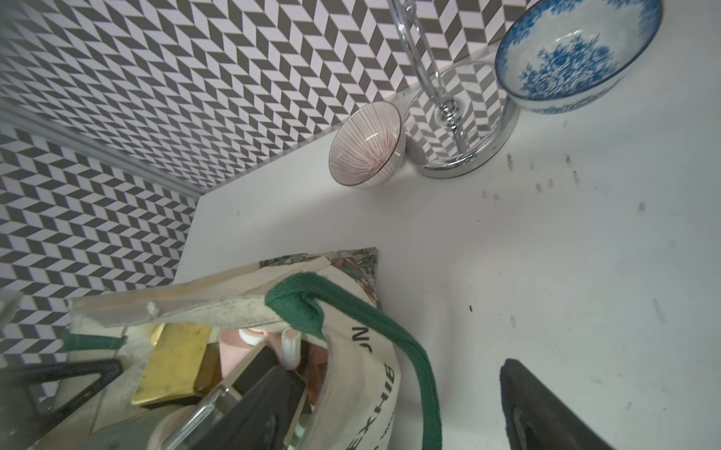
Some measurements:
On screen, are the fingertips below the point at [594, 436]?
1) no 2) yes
1
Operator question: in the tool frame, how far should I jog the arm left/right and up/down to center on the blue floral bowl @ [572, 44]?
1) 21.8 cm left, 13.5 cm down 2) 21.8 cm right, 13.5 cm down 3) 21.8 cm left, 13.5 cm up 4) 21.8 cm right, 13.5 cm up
4
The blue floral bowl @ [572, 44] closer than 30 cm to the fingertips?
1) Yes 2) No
2
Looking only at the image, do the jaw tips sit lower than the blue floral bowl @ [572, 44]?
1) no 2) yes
2
